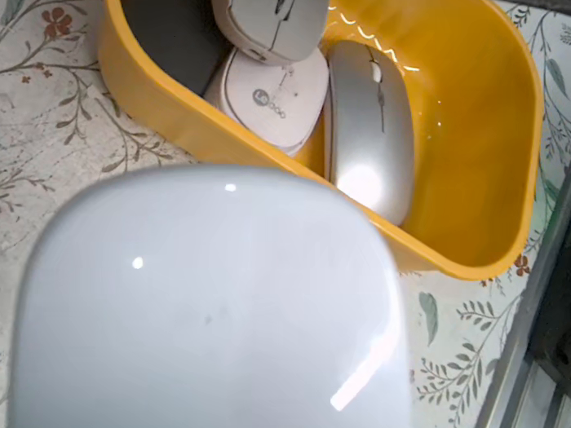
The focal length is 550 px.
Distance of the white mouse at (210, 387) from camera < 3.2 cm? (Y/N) N
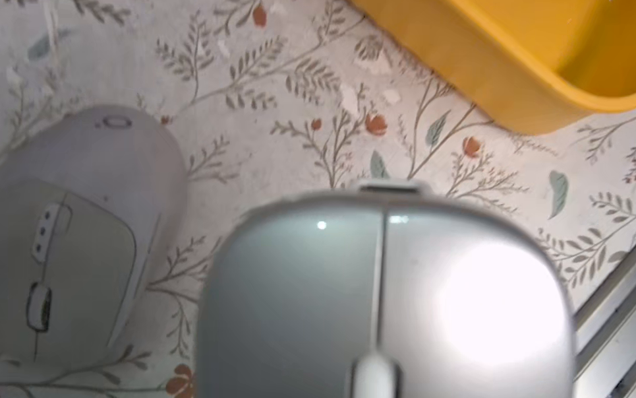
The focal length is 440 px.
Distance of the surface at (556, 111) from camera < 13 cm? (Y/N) N
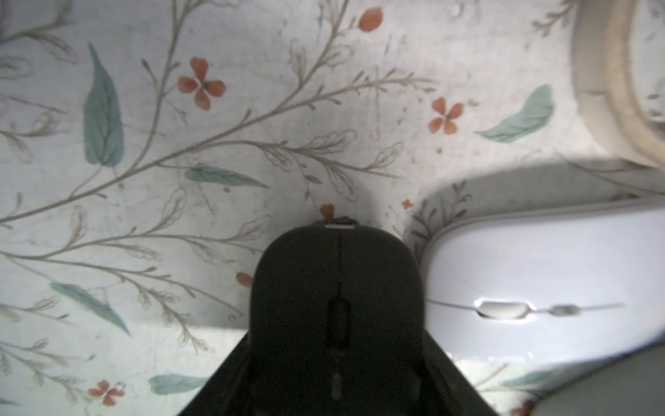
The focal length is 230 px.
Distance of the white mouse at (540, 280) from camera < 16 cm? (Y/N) Y
